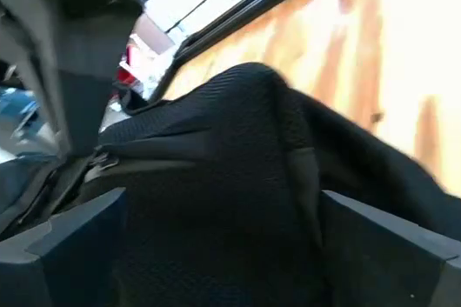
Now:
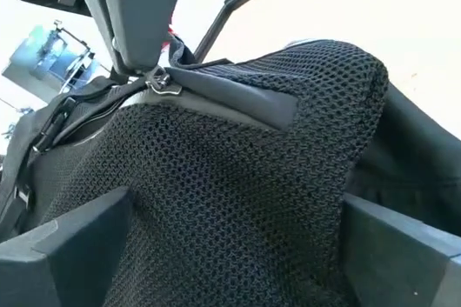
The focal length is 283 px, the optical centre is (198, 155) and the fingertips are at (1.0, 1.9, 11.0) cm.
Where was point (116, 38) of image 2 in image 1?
[60, 132]
